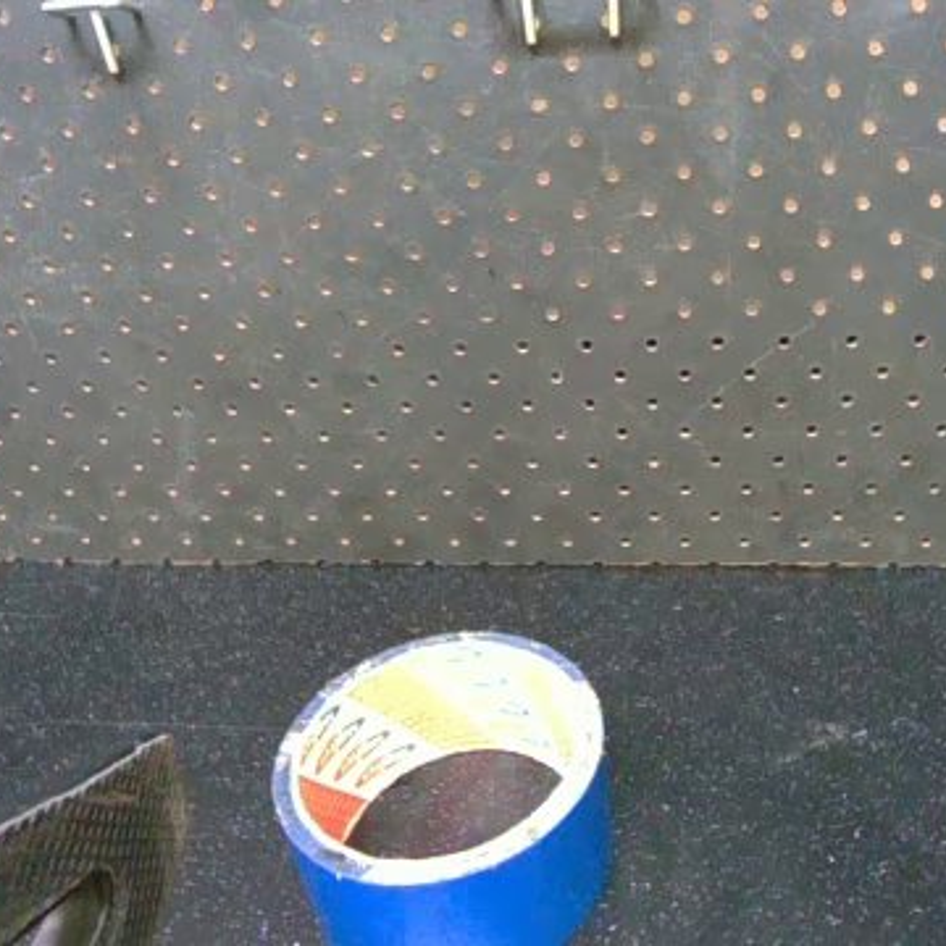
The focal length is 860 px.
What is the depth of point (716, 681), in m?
0.321
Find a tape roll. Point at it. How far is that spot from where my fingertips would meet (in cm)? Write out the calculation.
Where the fingertips would meet: pixel (591, 745), depth ≈ 9.9 cm
Tape roll: pixel (440, 765), depth ≈ 29.7 cm
Ahead = object depth - fingertip depth = 29.7 - 9.9 = 19.8 cm
Right of the fingertips ≈ -5.2 cm
Down from the fingertips ≈ 6.8 cm
Total distance = sqrt(ahead^2 + right^2 + down^2) = sqrt(19.8^2 + (-5.2)^2 + 6.8^2) = 21.6 cm
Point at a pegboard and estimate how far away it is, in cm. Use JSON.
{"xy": [842, 279], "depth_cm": 31.7}
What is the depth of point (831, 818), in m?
0.269
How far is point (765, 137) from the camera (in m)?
0.297
